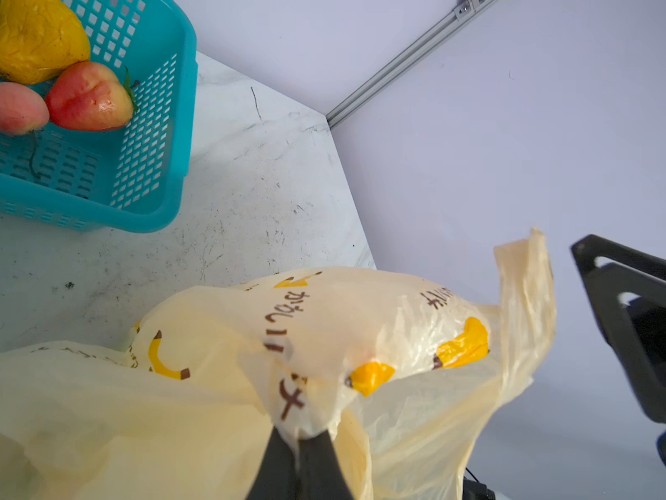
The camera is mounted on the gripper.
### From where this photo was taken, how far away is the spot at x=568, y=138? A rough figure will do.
It's about 0.58 m away.

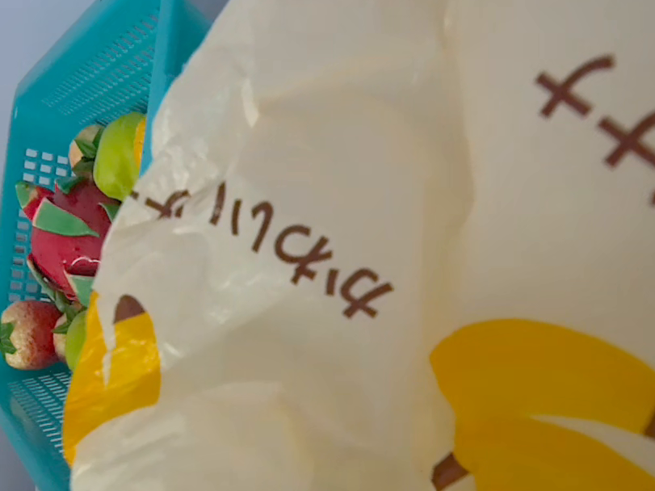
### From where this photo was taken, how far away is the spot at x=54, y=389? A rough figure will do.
It's about 0.43 m away.

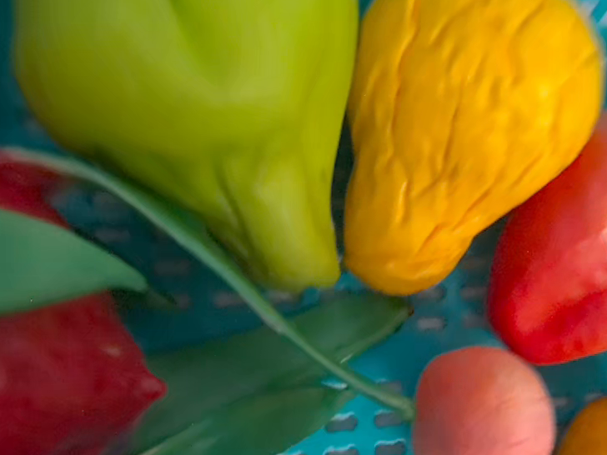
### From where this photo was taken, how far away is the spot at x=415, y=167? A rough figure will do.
It's about 0.14 m away.

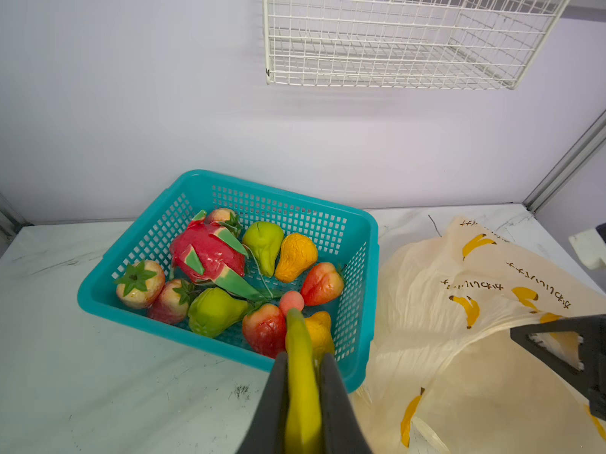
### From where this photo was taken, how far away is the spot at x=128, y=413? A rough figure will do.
It's about 0.32 m away.

